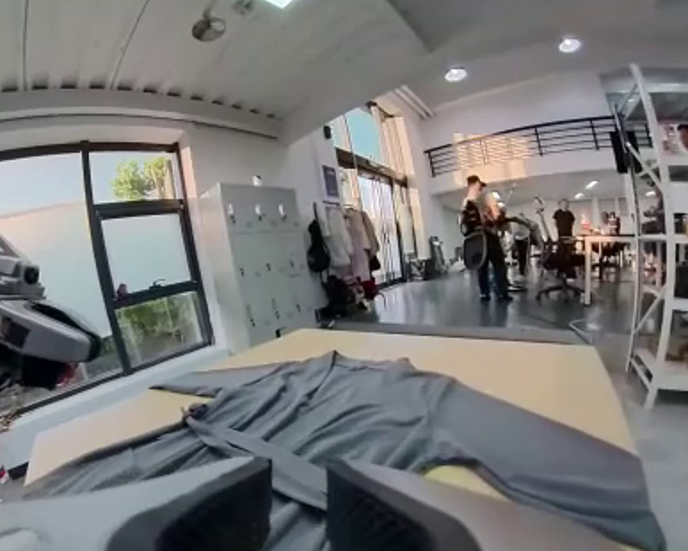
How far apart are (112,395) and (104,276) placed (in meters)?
1.03

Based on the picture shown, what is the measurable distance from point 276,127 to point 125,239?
7.186ft

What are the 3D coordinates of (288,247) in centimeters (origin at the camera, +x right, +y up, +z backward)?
(-53.6, 28.0, -262.0)

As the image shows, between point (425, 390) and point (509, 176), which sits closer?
point (425, 390)

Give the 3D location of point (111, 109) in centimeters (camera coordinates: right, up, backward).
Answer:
(-183.0, 152.0, -161.7)

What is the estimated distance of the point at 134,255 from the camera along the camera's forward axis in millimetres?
2019

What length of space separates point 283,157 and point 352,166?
6.818 feet

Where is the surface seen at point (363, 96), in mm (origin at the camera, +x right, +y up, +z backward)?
(245, 1829, -2607)

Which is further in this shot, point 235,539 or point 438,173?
point 438,173

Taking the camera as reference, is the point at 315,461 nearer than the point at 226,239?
Yes

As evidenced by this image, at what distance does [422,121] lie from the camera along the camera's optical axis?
7.41 m

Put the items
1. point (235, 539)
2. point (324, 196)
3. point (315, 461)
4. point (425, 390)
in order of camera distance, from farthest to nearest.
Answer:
point (324, 196), point (425, 390), point (315, 461), point (235, 539)

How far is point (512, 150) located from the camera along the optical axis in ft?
20.49

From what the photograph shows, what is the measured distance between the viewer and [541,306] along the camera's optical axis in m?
2.77

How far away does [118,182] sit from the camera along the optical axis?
76.70 inches

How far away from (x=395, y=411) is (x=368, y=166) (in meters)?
5.75

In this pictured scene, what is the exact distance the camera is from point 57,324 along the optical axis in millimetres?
149

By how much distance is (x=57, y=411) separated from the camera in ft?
3.58

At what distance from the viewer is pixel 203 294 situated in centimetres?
248.9

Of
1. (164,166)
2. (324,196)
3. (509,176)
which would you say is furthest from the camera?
(509,176)

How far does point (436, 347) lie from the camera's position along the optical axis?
694 millimetres

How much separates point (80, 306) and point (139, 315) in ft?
1.78

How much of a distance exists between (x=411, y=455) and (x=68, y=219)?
278.2 centimetres
